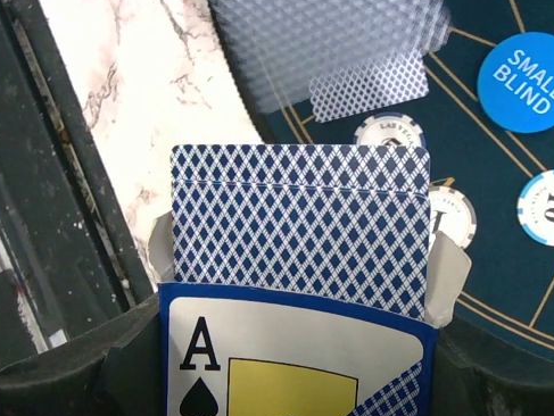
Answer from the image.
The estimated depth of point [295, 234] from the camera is 10.0 centimetres.
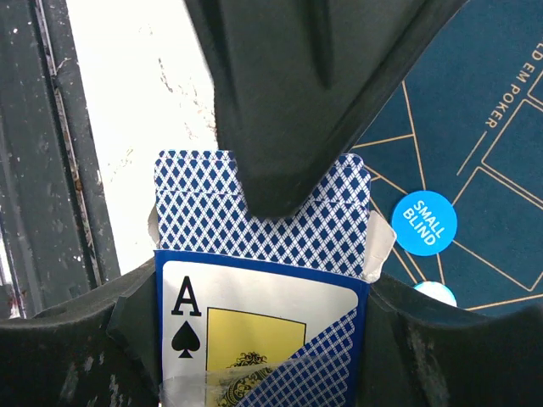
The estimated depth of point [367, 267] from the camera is 9.3 centimetres.
